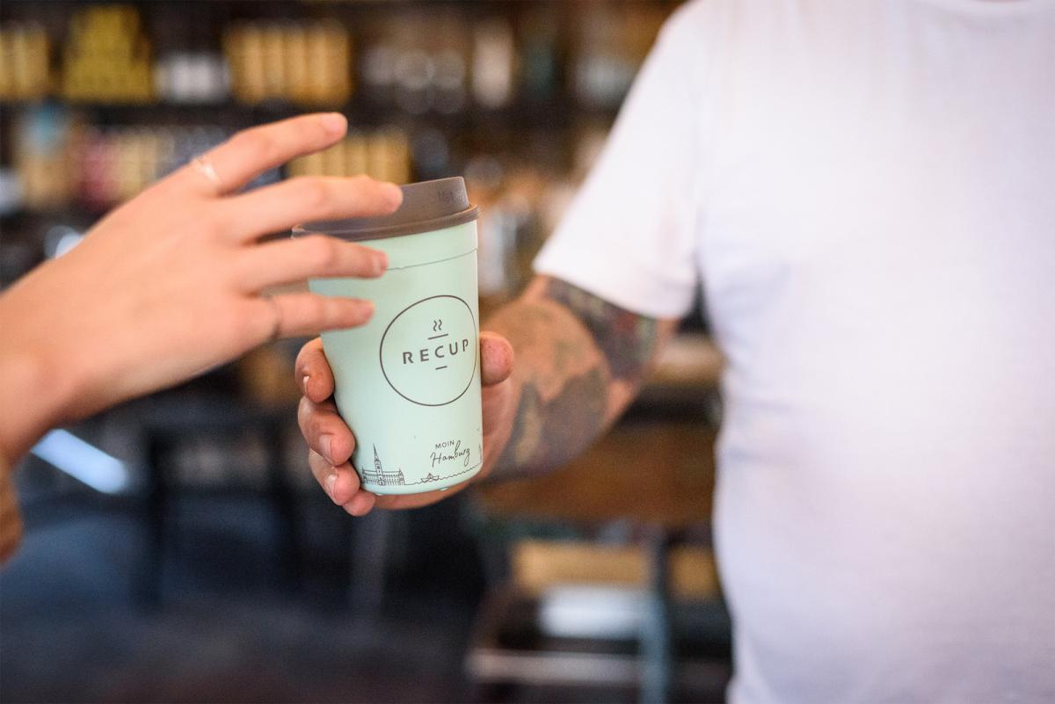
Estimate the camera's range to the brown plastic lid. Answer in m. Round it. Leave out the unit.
0.80
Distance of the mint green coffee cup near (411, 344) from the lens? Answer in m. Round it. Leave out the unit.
0.82
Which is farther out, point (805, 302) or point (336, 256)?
point (805, 302)
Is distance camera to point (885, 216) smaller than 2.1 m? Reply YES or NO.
YES
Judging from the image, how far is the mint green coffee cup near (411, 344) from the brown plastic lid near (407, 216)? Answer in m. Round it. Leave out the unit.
0.07
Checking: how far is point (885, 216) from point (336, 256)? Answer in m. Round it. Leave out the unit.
0.40
